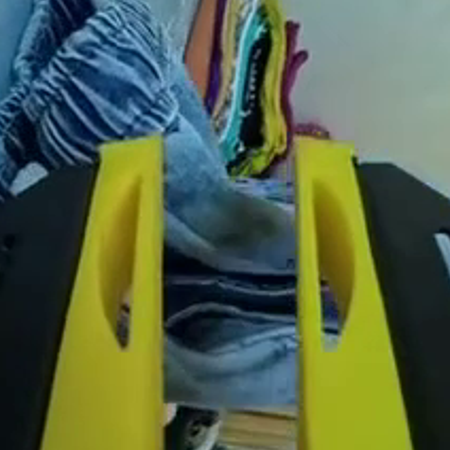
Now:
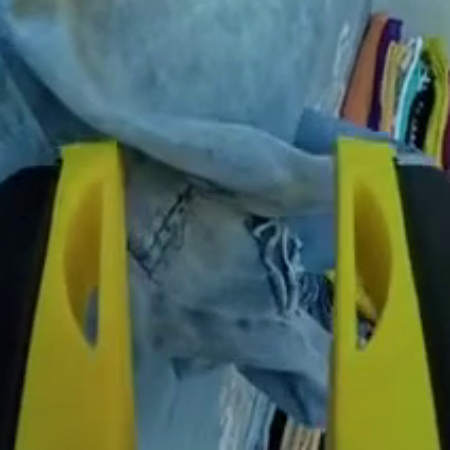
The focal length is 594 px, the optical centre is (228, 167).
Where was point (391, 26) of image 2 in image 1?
out of view
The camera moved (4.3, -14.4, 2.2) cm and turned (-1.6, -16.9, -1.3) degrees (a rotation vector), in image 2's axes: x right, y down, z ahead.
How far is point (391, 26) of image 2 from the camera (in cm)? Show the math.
In image 1: out of view, so can't triangulate
Depth by eye: about 109.9 cm
